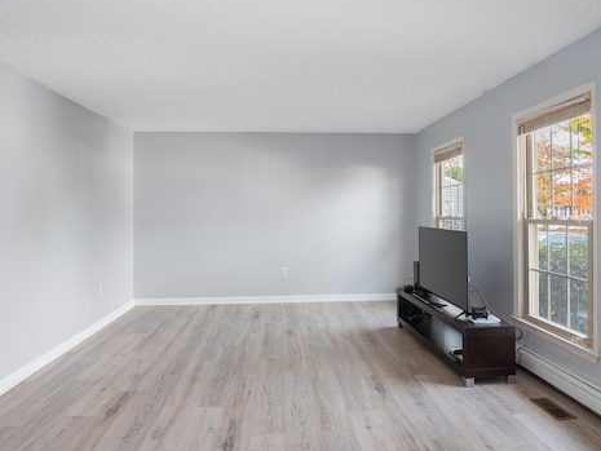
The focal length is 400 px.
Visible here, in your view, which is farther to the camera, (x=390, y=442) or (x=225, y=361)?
(x=225, y=361)

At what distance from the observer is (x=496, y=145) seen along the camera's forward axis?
11.4 ft

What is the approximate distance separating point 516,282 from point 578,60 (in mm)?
1648

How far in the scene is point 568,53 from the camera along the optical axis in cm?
262

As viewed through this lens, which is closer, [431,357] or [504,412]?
[504,412]

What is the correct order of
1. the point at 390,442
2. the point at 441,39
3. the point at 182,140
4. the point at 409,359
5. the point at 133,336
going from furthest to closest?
the point at 182,140 → the point at 133,336 → the point at 409,359 → the point at 441,39 → the point at 390,442

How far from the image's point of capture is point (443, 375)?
3.01m

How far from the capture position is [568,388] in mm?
2588

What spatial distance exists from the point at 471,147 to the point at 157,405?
357cm

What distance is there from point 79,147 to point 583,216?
14.5ft

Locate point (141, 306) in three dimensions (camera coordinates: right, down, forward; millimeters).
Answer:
(-2153, 1111, 5442)

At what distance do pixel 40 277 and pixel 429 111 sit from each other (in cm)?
413

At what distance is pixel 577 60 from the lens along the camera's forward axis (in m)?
2.55

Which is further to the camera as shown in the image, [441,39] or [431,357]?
[431,357]

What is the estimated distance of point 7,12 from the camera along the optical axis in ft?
7.35

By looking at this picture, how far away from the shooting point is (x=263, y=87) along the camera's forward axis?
11.7 ft

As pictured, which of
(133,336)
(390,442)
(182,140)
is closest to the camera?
(390,442)

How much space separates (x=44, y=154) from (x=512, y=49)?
12.4 ft

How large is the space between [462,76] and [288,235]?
310 cm

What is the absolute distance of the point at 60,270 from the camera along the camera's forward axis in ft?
11.9

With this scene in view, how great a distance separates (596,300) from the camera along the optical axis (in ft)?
7.84

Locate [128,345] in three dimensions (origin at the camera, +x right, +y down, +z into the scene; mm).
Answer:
(-1636, 1151, 3818)

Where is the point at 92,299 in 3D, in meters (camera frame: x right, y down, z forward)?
(-2.21, 0.79, 4.29)
